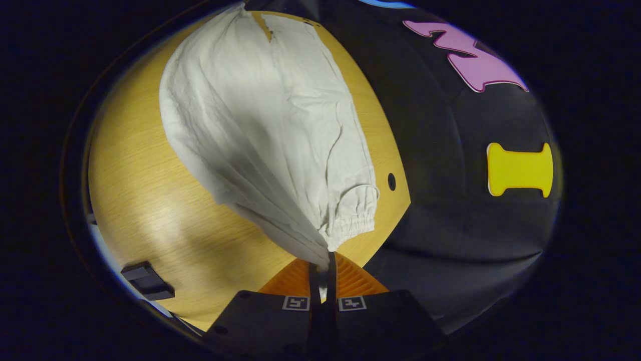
(1) The gathered elastic waistband @ (352, 218) closer than the trousers @ (260, 130)?
[A] Yes
[B] No
Solution: B
(2) What's the depth to pixel (414, 174)?
[A] 1839 mm
[B] 765 mm
[C] 1186 mm
[D] 493 mm
Solution: D
(3) Out of pixel (285, 131) and pixel (349, 258), which is closer in?
[A] pixel (285, 131)
[B] pixel (349, 258)
Solution: A
(4) The trousers @ (260, 130) and the gathered elastic waistband @ (352, 218): distance?
[A] 216 mm
[B] 136 mm
Solution: A
